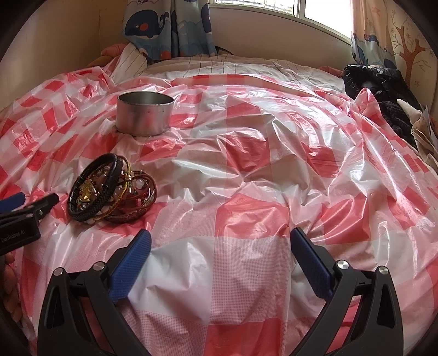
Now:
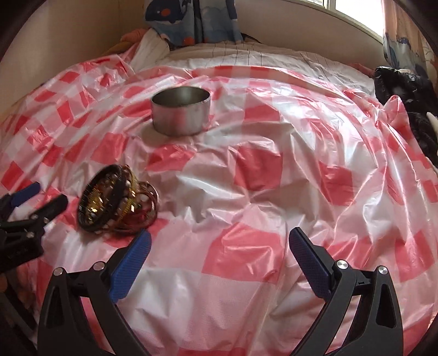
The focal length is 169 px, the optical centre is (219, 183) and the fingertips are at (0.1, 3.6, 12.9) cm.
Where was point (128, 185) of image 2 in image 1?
[122, 173]
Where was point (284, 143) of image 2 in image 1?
[267, 130]
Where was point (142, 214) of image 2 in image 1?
[139, 197]
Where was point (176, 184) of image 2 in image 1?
[171, 169]
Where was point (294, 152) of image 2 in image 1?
[278, 135]
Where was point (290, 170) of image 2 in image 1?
[277, 149]
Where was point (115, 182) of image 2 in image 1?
[109, 171]
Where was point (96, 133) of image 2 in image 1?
[85, 133]
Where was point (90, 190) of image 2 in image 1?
[81, 182]
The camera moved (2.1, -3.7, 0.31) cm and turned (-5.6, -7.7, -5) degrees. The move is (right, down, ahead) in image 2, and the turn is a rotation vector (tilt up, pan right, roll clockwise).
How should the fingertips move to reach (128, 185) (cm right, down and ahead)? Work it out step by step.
In image 1: (122, 173)
Lens distortion: too large to triangulate
Estimated depth ≈ 15.2 cm
Right of the camera ≈ -9.2 cm
Down from the camera ≈ 0.1 cm
From the fingertips = (right, down, depth) − fingertips = (-9.2, 0.1, 15.2) − (0.1, 3.6, 12.9) = (-9.3, -3.5, 2.3) cm
Between the fingers? no
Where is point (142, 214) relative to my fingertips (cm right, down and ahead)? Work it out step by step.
In image 1: (139, 197)
Lens distortion: small
Without the rotation = (139, 197) rotated by (5.6, 7.7, 5) degrees = (165, 174)
Parallax in y = 174 − 214 = -40 px
Pixels from centre = 174 − 183 = -9 px
Depth = (focal length × move down − pixels from centre × move ahead) / parallax = (169 × (-3.7) − (-9) × 0.31) / (-40) = (-625.3 − (-2.79)) / (-40) = -622.51 / (-40) = 15.6 cm
Right of the camera ≈ -7.8 cm
Down from the camera ≈ 3.1 cm
From the fingertips = (right, down, depth) − fingertips = (-7.8, 3.1, 15.6) − (0.1, 3.6, 12.9) = (-7.9, -0.5, 2.7) cm
Between the fingers? no
